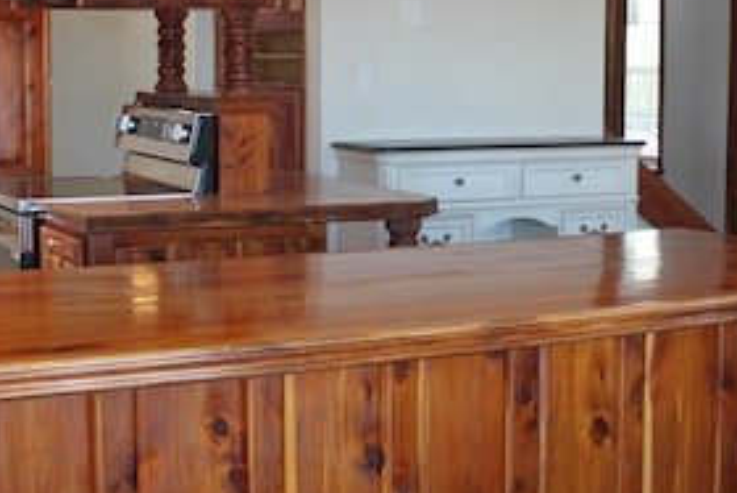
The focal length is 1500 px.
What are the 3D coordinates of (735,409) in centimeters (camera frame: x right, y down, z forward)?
(79, 35, 316)

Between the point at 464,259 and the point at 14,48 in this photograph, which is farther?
the point at 14,48

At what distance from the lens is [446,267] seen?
309 cm

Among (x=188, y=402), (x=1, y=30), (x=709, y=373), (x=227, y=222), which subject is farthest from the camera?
(x=1, y=30)

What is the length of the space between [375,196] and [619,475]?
181 centimetres

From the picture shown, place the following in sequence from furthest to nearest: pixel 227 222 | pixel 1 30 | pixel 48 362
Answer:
pixel 1 30 → pixel 227 222 → pixel 48 362

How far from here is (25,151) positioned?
629 centimetres

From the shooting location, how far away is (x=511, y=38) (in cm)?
699

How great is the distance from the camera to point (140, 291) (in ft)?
9.16

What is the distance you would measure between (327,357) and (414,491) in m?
0.51

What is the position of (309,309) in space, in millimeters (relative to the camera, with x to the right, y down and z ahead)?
(-100, 108, 2602)

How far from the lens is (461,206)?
6.37 m

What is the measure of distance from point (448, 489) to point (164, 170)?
7.91 ft

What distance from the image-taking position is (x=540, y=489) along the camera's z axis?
2.94 m

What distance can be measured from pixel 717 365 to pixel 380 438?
0.80 metres

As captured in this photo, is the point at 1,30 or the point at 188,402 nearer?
the point at 188,402

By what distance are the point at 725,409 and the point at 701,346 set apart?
0.54 ft

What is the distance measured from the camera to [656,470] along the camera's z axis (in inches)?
121

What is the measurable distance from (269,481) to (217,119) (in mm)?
2267

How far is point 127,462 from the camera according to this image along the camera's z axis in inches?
102

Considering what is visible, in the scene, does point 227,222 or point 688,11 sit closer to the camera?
point 227,222

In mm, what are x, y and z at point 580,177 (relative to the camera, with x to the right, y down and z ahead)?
(947, -307, 6649)

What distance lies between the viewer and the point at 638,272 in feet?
10.0
